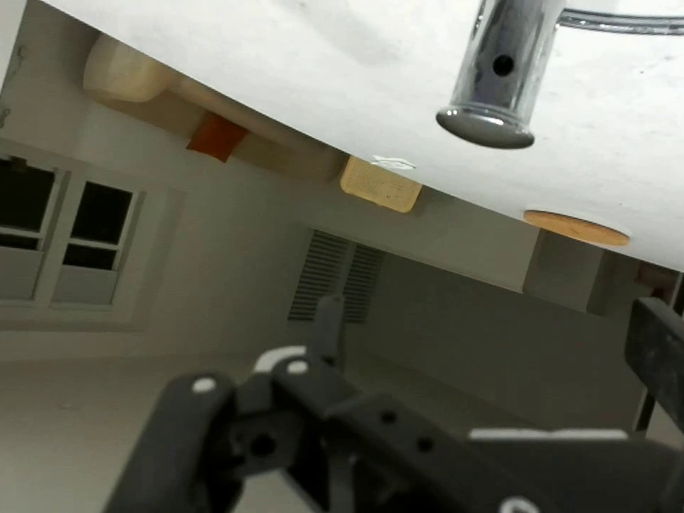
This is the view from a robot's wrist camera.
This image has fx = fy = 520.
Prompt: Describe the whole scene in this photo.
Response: The view is tilted and nearly upside down, with a white surface along the top holding several items, including a shiny metal cylinder and a pale bottle-like shape. Dark gripper parts fill much of the bottom. Behind them is a dim room with pale walls, a window and a slatted vent.

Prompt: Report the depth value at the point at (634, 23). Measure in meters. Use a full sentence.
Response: The point at (634, 23) lies at roughly 0.23 meters from the camera.

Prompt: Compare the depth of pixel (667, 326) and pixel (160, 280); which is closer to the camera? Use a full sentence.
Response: Of pixel (667, 326) and pixel (160, 280), the shallower in depth is pixel (667, 326).

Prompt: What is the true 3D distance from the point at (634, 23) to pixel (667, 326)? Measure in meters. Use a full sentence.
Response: Pixel (667, 326) lies at a distance from the point at (634, 23) of about 0.16 meters.

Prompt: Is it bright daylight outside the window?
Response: No, the window panes look dark.

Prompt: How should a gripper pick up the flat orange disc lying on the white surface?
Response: Grip it gently by its opposite edges, keeping the fingertips low to the surface.

